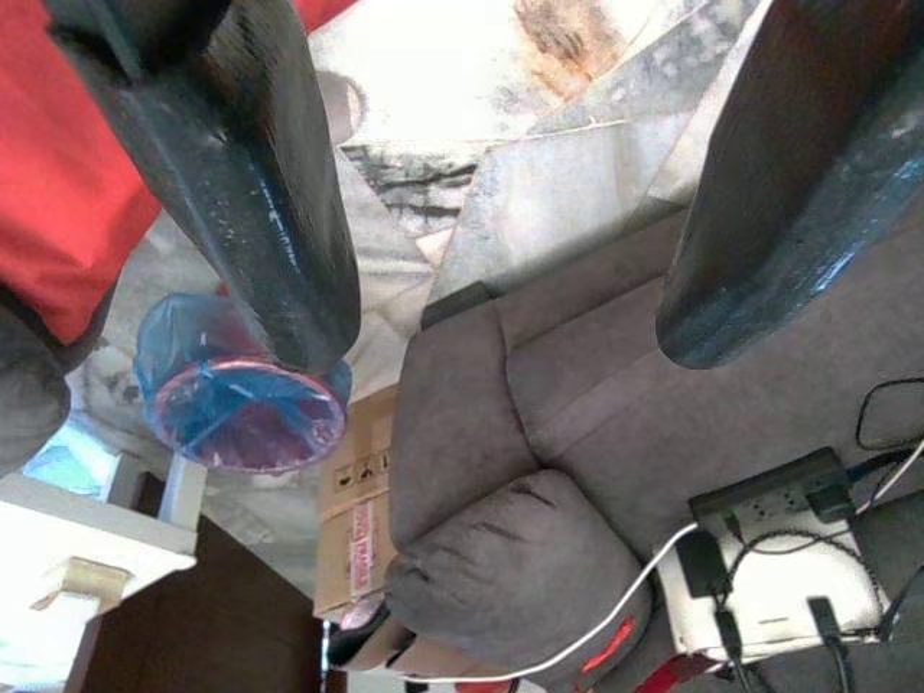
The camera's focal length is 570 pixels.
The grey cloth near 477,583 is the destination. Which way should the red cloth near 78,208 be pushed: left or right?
right
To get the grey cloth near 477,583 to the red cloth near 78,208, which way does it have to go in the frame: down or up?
up
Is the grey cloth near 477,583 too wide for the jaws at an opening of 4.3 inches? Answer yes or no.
Yes.
